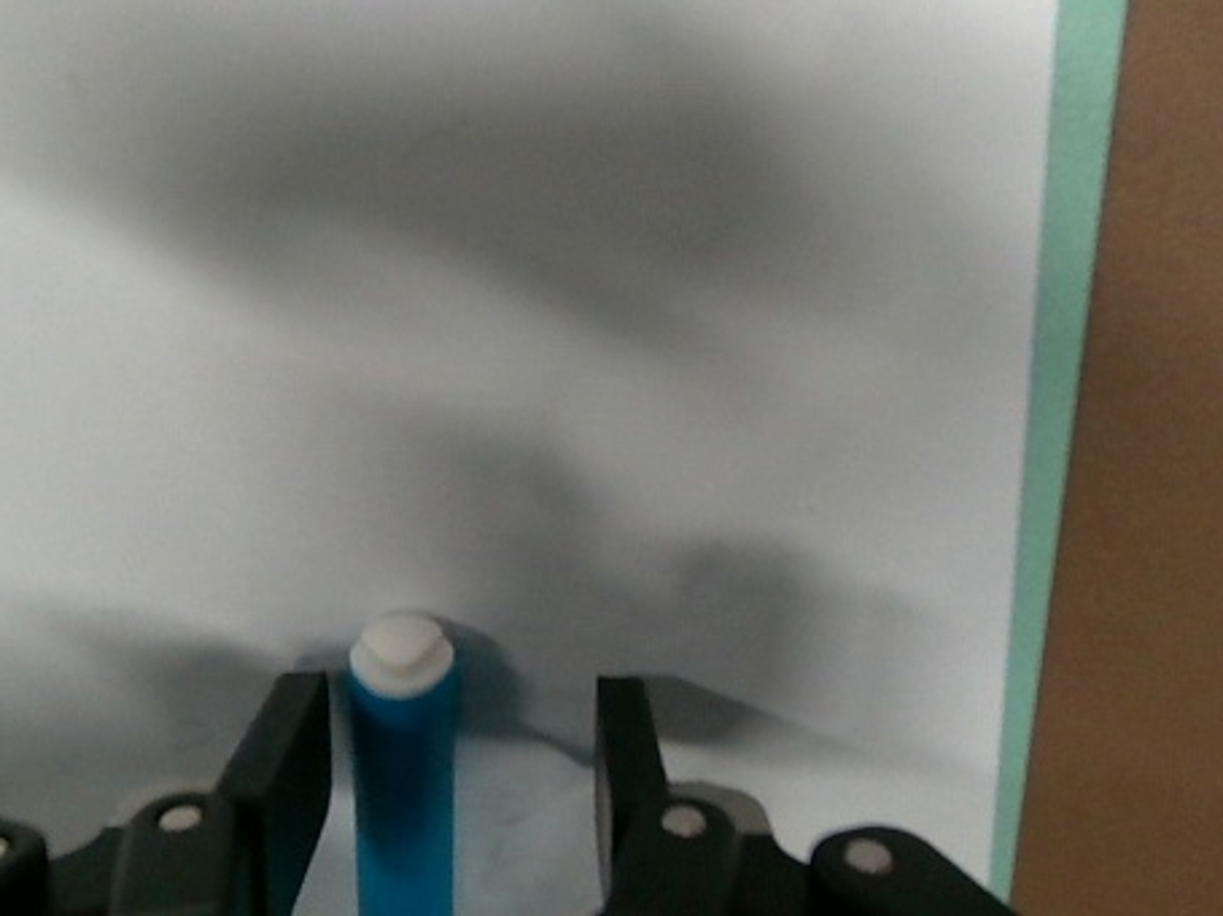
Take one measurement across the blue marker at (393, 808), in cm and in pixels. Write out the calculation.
Real span ≈ 1.4 cm
Endpoints: (356, 808), (453, 808)
Apparent span = 453 - 356 = 97 px
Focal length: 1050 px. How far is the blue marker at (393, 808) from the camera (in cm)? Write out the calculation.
Depth = focal length × real span / apparent span = 1050 × 1.4 / 97 = 15.2 cm
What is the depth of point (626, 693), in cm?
14.9
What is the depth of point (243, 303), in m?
0.144
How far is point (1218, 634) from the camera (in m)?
0.158
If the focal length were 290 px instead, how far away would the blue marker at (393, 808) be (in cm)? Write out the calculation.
Depth = focal length × real span / apparent span = 290 × 1.4 / 97 = 4.2 cm
